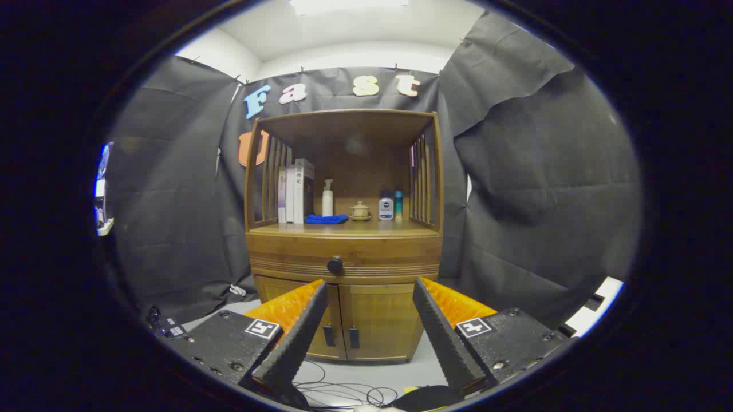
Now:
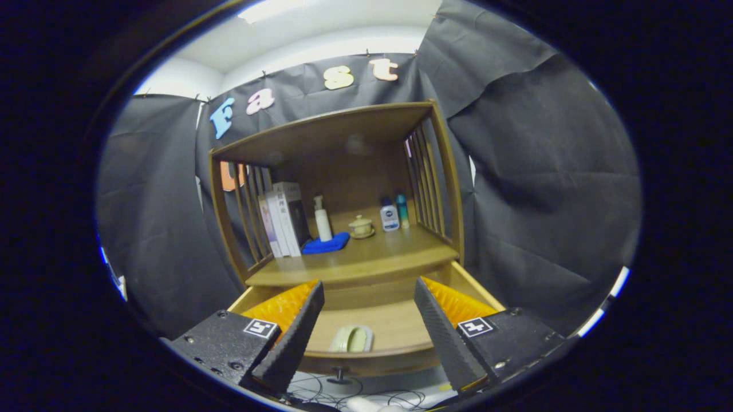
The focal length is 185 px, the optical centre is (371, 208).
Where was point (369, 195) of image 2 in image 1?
[371, 186]
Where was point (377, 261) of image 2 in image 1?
[368, 230]
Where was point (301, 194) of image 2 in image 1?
[314, 174]
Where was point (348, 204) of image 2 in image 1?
[352, 191]
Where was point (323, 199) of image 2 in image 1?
[332, 182]
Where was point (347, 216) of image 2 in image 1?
[349, 201]
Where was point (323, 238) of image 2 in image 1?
[325, 214]
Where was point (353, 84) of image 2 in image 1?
[377, 94]
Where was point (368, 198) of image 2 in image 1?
[370, 189]
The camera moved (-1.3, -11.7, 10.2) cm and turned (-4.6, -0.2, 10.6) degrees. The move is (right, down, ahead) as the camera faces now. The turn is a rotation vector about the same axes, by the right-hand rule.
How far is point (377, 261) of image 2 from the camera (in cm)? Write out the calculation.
Same point in image 1: (368, 230)
Lens distortion: too large to triangulate
Estimated depth ≈ 43.2 cm
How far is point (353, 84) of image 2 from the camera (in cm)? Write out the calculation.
Same point in image 1: (377, 94)
Lens distortion: too large to triangulate
Estimated depth ≈ 90.5 cm
